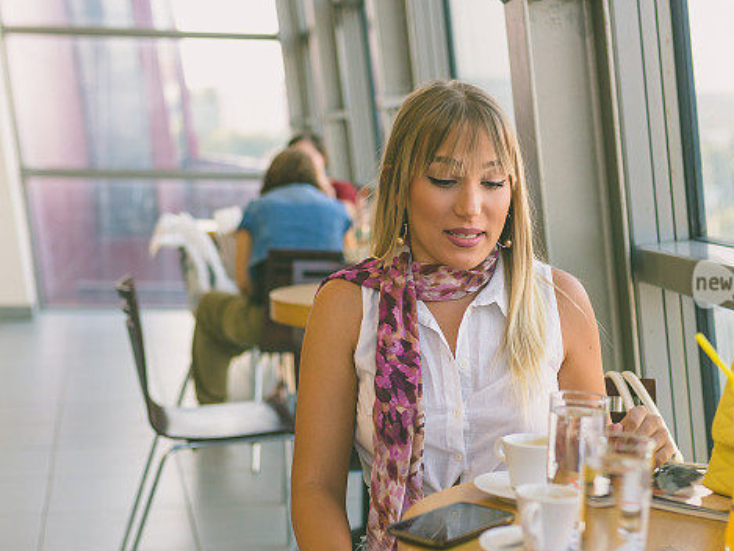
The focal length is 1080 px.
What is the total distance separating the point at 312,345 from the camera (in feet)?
5.81

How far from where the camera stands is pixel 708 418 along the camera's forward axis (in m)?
2.68

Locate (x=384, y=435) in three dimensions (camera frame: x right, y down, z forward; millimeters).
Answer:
(27, 252, 1700)

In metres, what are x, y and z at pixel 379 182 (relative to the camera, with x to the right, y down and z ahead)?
(0.02, -0.16, 1.90)

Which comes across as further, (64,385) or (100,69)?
(100,69)

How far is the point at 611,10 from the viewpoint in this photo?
2722mm

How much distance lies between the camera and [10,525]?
376 centimetres

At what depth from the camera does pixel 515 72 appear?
9.57 ft

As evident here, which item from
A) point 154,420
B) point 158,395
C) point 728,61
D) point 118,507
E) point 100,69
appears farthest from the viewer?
point 100,69

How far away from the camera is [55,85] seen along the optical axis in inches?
350

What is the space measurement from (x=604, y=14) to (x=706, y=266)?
0.73 meters

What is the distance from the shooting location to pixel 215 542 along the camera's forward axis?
11.6 feet

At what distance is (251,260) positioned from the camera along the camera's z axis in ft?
15.1

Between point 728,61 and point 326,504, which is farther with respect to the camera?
point 728,61

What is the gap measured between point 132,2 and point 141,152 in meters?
1.20

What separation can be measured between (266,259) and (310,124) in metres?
4.60

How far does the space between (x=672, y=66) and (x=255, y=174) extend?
6714 mm

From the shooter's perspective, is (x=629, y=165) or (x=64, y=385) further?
(x=64, y=385)

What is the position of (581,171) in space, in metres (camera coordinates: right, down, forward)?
(0.57, -0.28, 2.86)

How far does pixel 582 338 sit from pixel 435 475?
14.1 inches

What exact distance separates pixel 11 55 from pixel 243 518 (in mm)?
6162

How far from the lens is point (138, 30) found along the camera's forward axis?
29.0 feet

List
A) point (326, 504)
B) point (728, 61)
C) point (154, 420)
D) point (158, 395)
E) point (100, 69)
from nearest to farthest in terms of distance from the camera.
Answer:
point (326, 504) → point (728, 61) → point (154, 420) → point (158, 395) → point (100, 69)
